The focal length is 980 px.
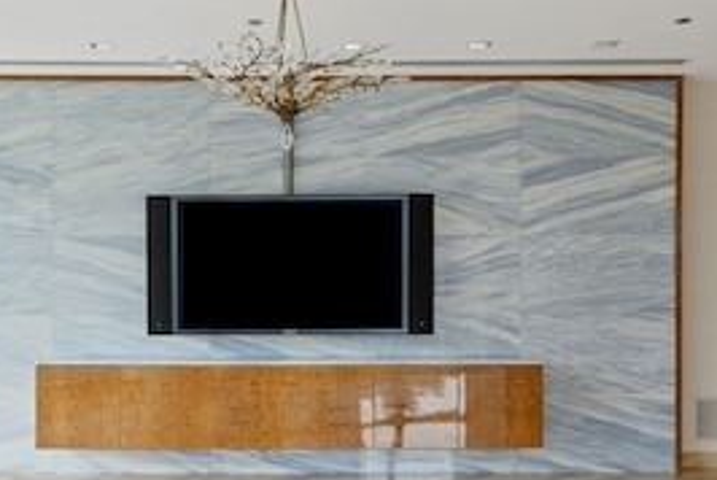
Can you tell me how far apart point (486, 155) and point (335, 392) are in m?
2.00

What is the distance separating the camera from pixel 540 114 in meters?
7.12

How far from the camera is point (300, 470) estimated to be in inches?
266

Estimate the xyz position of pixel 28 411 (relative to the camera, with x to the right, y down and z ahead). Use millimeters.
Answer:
(-2316, 1198, 6708)

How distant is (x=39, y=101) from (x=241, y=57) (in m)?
1.66

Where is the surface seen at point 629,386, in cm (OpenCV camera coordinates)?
(190, 104, 695)

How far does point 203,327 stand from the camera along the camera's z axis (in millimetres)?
6727

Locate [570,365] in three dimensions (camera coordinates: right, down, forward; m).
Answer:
(1.48, 0.89, 6.93)

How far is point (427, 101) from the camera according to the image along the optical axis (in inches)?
278

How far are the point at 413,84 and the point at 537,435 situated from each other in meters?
2.57

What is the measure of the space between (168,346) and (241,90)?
2.47m

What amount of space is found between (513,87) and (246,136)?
1.91 metres

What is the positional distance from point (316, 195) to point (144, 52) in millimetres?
1475

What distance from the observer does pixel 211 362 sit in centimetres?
681

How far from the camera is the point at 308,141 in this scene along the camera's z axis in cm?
699

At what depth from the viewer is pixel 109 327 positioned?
678 centimetres

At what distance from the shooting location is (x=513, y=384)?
6.50 m

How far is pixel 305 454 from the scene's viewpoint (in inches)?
267
